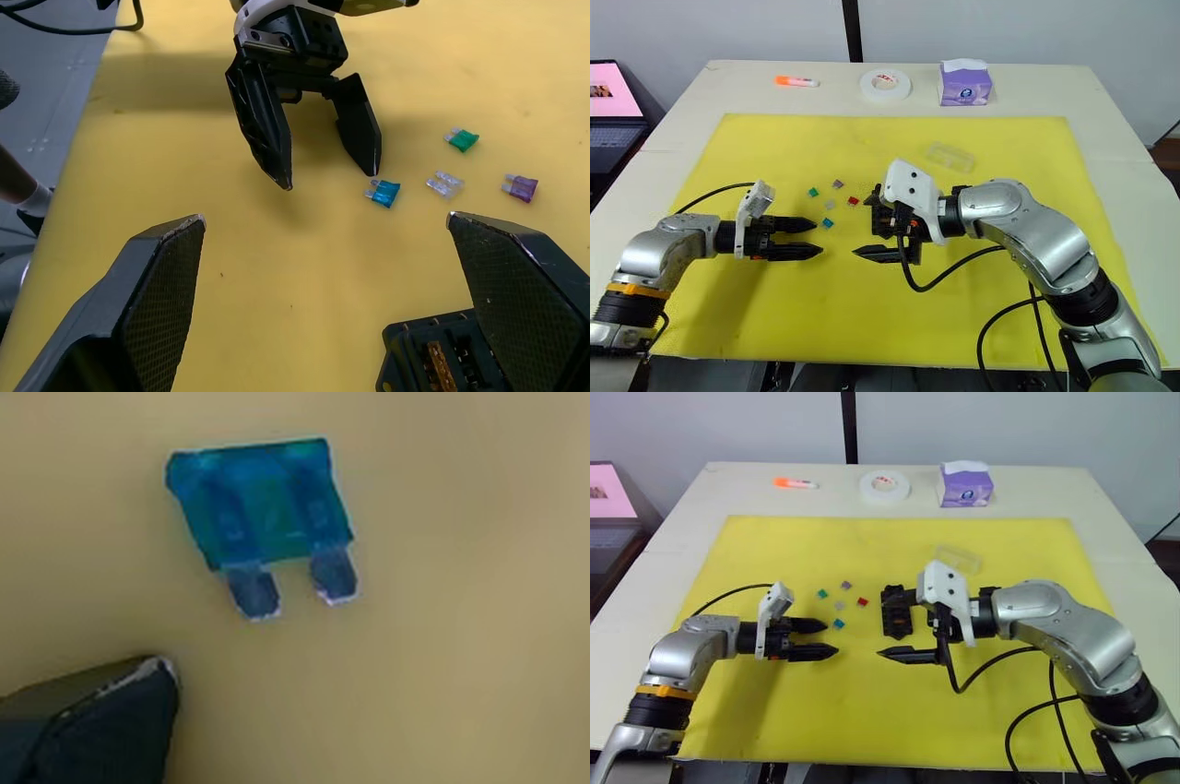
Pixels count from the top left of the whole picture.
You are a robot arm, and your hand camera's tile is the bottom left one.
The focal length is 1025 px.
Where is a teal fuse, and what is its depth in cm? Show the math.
Pixel: (263, 506)
Opposite edges: (245, 448), (279, 604)
Size in pixels = sqrt((279 - 245)^2 + (604 - 448)^2) = 160 px
Actual size: about 1.7 cm
Depth = focal length * actual size / size in pixels = 1025 * 1.7 / 160 = 10.9 cm
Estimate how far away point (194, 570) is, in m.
0.106
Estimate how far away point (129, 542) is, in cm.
10.4
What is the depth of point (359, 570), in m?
0.115
